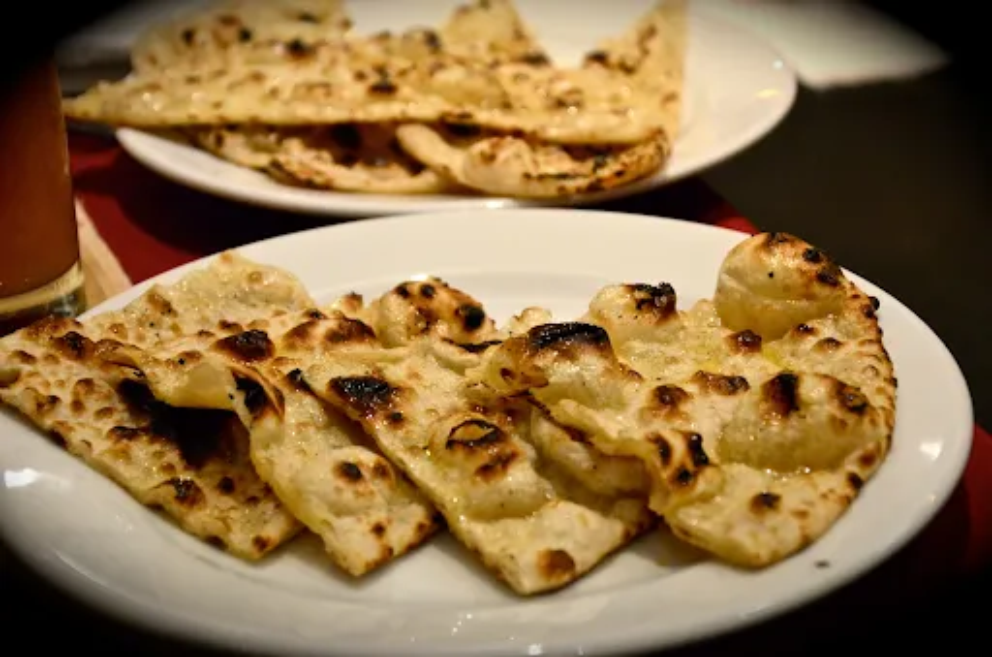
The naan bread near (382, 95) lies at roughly 664 mm from the camera.
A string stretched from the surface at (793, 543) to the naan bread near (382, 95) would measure 318 mm.
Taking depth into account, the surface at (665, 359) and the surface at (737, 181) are 363 mm apart.
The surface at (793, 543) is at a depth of 396 mm.
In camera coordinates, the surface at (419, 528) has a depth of 417 mm.
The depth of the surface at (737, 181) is 812 mm.
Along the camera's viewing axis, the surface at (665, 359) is 463 mm out.
